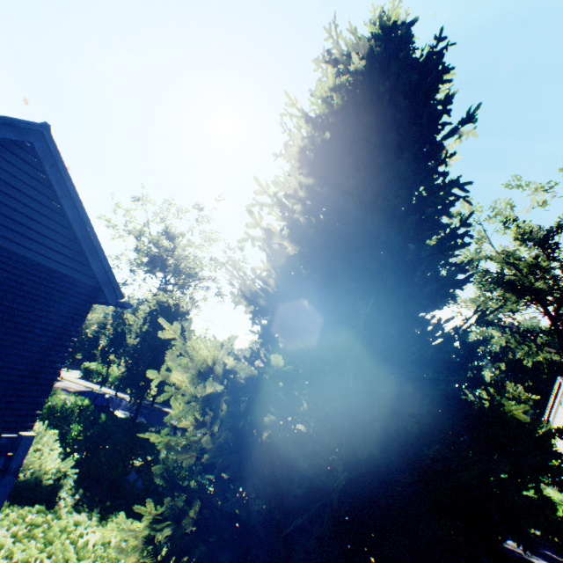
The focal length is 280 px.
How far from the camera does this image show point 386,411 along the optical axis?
334 centimetres

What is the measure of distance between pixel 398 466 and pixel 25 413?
6.86m

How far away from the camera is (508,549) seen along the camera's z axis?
11.2 m

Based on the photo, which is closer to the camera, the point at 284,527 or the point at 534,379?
the point at 284,527

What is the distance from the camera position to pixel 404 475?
119 inches

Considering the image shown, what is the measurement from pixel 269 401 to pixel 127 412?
538 inches

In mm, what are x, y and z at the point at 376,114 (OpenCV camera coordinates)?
(1970, -3472, 5863)

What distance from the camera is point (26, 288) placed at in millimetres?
5500

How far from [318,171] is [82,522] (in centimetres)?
838

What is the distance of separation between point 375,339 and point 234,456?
2.78m

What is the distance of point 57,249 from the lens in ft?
19.5

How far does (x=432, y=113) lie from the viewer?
6.36 meters

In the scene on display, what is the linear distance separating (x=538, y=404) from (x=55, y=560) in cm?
8993

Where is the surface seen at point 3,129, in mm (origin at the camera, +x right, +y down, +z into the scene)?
(-4629, -2531, 4695)

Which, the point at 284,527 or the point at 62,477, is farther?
the point at 62,477

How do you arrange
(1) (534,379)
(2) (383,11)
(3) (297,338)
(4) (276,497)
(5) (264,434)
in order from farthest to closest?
(1) (534,379) > (2) (383,11) > (3) (297,338) > (5) (264,434) > (4) (276,497)

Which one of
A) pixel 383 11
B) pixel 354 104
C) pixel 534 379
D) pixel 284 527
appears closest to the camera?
pixel 284 527

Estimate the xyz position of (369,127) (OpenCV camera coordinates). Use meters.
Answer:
(2.05, -3.57, 6.51)

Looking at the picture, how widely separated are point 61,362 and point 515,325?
84.4 m

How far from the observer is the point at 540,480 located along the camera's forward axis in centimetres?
322

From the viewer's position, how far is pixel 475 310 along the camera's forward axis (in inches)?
130

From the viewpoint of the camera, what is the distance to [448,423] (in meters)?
3.86

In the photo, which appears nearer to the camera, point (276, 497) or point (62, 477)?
point (276, 497)
